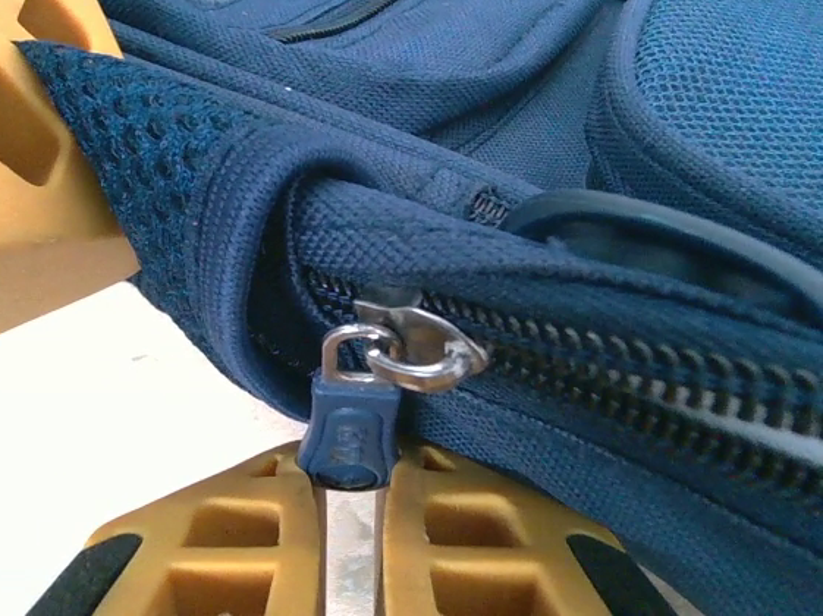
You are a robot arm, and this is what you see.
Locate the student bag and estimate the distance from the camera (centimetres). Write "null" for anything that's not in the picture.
(589, 264), 5.1 centimetres
